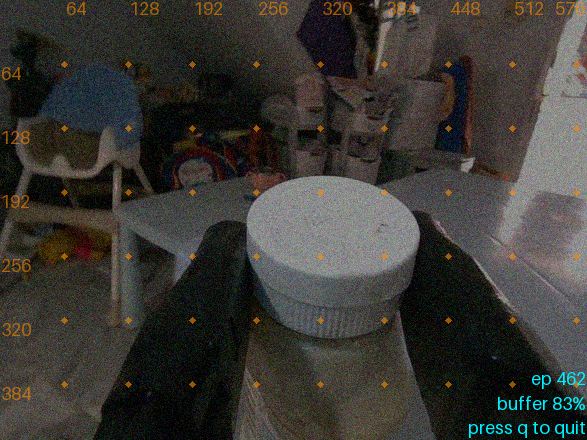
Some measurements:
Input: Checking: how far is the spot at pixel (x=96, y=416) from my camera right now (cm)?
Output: 92.5 centimeters
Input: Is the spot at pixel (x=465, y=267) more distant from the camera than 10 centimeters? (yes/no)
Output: no
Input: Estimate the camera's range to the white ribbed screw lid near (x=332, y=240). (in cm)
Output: 7.2 centimeters
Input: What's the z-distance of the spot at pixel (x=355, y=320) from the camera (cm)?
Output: 7.1 centimeters
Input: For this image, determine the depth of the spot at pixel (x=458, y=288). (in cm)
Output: 6.5 centimeters
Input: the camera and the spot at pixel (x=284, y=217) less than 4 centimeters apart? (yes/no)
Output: no
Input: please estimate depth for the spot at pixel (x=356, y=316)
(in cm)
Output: 7.0 centimeters
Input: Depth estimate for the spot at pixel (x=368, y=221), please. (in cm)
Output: 7.8 centimeters
